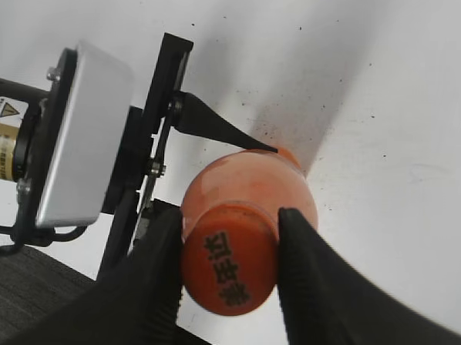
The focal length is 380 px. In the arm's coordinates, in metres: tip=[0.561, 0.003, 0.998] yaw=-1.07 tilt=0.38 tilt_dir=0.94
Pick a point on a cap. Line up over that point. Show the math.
Cap: pixel (227, 266)
Spot straight below the gripper: (231, 238)
Offset right in the picture ≈ 0.000 m
Offset up in the picture ≈ -0.004 m
Picture right, in the arm's axes = (cos(yaw), sin(yaw)) = (cos(-1.07), sin(-1.07)) = (0.480, -0.877)
Picture up, in the arm's axes = (-sin(yaw), cos(yaw)) = (0.877, 0.480)
Move = offset right * picture right + offset up * picture up = 0.000 * (0.480, -0.877) + (-0.004) * (0.877, 0.480) = (-0.004, -0.002) m
Target = tip + move = (0.561, 0.003) + (-0.004, -0.002) = (0.557, 0.001) m
Length of the move = sqrt((-0.004)^2 + (-0.002)^2) = 0.004 m
Already lined up (within 0.02 m)? 0.004 < 0.02, so yes
